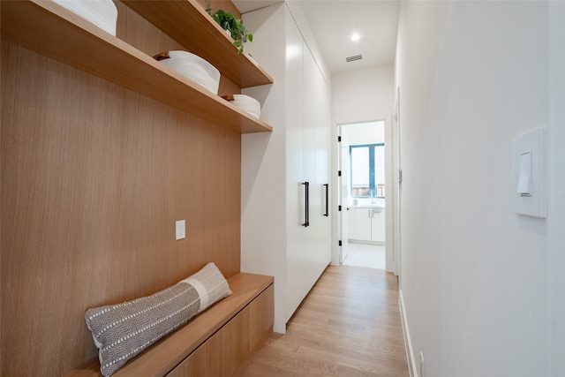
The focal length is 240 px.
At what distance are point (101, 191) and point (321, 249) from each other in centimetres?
262

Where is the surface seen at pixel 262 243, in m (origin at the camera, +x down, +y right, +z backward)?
(0.47, -0.17, -2.08)

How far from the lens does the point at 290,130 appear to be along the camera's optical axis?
2.15 metres

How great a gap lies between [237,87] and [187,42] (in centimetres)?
64

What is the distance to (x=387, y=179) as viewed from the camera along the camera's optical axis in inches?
143

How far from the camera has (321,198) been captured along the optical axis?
10.3ft

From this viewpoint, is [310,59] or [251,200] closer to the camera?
[251,200]

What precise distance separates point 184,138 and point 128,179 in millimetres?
457

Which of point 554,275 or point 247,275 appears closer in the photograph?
point 554,275

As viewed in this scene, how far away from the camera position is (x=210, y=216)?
1.76m

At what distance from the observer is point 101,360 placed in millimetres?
944

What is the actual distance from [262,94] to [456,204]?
1.77 m

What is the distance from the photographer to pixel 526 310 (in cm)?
39

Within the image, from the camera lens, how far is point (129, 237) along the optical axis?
1.21 m

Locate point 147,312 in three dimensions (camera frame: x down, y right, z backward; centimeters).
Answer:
(57, -62, -111)

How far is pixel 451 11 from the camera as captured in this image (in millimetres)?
751

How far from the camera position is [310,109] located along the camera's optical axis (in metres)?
2.75

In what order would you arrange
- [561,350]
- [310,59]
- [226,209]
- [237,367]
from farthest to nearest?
[310,59], [226,209], [237,367], [561,350]

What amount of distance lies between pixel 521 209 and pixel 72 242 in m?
1.39

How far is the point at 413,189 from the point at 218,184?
1.37 m

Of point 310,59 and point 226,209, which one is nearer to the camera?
point 226,209

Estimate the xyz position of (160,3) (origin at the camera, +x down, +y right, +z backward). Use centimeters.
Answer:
(-91, -60, -119)

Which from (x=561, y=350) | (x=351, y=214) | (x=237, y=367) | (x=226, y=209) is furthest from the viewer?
(x=351, y=214)
